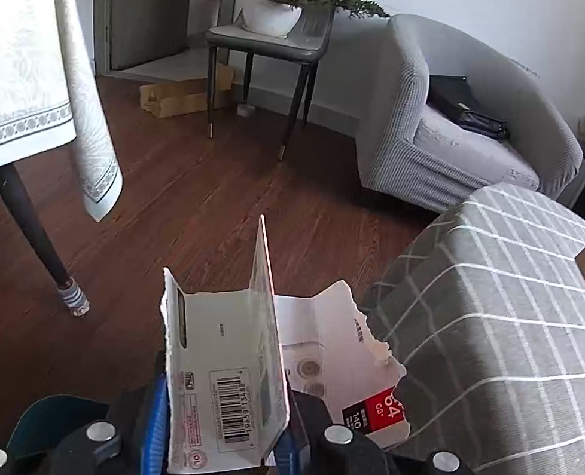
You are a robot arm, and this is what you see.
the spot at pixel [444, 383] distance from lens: 17.8 cm
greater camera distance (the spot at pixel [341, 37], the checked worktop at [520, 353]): the spot at pixel [341, 37]
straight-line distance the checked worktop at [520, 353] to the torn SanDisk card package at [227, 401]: 16.6 cm
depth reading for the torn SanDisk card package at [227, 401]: 11.8 cm
